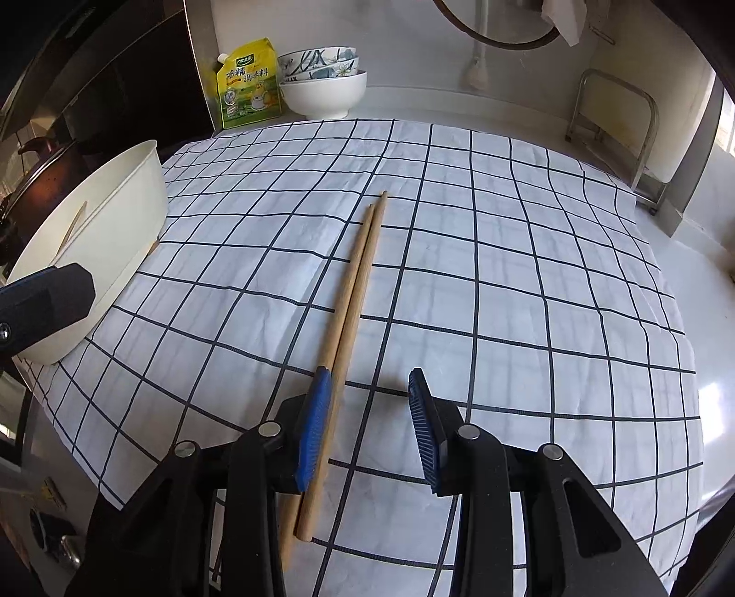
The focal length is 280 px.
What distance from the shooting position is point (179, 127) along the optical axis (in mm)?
375

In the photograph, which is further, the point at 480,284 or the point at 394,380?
the point at 480,284

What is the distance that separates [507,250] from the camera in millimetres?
181

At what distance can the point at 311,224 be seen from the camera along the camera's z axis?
199mm

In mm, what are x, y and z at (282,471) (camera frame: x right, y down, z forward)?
(-23, 42, 65)

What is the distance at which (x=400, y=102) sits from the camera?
39.1 centimetres

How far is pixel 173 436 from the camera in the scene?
0.11m

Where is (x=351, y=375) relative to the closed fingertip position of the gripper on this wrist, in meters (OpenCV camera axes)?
(-0.010, -0.006, 0.007)

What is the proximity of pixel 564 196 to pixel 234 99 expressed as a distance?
556 mm

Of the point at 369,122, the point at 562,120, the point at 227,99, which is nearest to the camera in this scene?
the point at 369,122

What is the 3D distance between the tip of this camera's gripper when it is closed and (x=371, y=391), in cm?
0.2

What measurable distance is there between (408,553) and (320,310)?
133 millimetres

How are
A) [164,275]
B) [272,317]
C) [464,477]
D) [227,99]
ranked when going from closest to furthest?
[464,477] → [272,317] → [164,275] → [227,99]

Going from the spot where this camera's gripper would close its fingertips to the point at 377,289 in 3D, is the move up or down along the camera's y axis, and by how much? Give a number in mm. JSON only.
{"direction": "up", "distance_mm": 50}

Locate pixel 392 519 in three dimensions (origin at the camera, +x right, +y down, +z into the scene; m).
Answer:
(0.010, 0.087, 0.096)

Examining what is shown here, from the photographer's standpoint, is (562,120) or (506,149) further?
(562,120)

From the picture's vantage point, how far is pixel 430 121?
0.35m

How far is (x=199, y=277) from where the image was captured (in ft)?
0.59

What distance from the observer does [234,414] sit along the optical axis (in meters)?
0.12

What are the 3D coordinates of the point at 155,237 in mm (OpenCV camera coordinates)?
(-198, -71, 199)

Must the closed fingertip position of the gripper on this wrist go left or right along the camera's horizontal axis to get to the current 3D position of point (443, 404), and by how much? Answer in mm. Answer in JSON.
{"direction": "right", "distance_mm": 25}

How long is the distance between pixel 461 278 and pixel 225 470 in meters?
0.16

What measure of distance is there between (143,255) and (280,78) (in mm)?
415

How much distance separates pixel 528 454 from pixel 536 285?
128 mm

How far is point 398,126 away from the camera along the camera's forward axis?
0.28m

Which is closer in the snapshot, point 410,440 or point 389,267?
point 410,440

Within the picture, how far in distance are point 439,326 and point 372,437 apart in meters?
0.07
